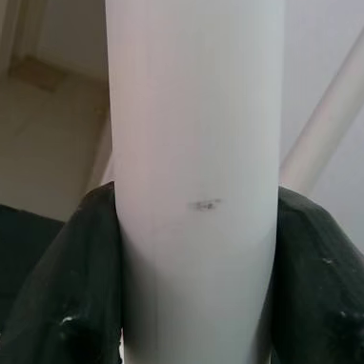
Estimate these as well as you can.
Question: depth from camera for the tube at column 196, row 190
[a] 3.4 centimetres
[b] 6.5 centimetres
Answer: [b] 6.5 centimetres

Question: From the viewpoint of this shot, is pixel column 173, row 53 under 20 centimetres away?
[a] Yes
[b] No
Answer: [a] Yes

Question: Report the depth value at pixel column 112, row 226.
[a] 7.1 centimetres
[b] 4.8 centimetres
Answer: [a] 7.1 centimetres

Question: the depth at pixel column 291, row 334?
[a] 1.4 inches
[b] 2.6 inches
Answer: [b] 2.6 inches

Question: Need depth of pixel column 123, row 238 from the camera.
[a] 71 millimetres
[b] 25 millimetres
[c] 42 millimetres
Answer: [a] 71 millimetres

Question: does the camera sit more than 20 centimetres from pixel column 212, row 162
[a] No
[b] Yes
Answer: [a] No

